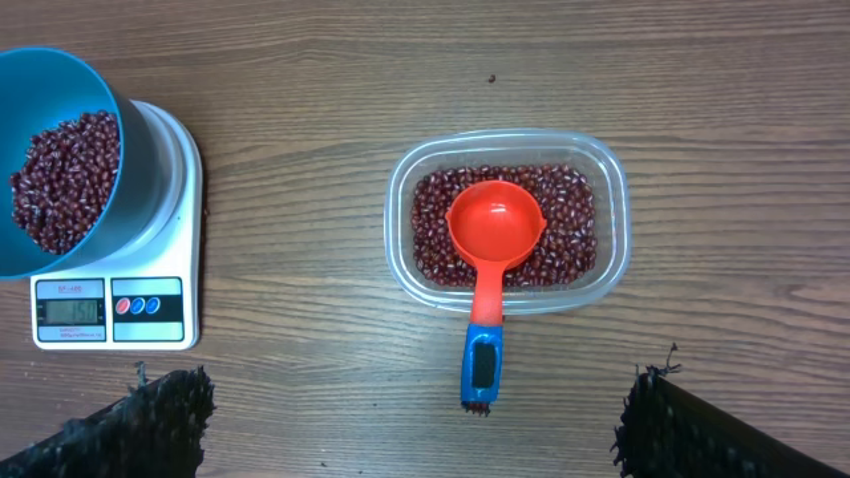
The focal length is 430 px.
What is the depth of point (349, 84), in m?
0.390
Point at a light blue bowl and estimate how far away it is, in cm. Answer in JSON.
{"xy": [55, 88], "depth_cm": 34.5}
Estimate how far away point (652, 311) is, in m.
0.334
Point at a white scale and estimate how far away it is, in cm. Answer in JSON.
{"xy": [116, 304], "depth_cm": 37.1}
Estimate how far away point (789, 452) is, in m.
0.061
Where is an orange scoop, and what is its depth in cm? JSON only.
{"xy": [494, 217], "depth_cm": 31.3}
